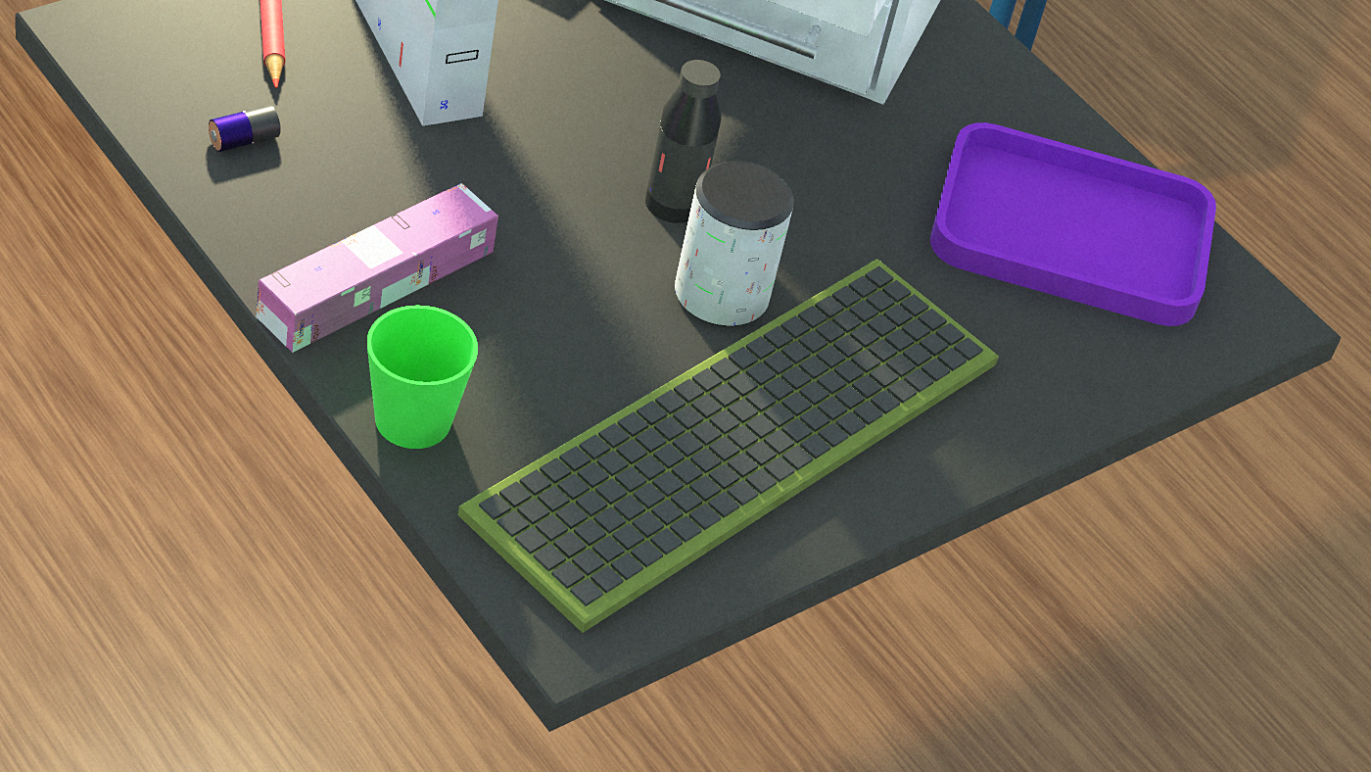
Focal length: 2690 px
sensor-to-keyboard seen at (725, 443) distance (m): 1.95
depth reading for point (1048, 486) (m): 2.02
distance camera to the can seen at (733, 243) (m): 1.99
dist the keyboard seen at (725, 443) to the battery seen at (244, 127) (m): 0.47
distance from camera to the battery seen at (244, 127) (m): 2.09
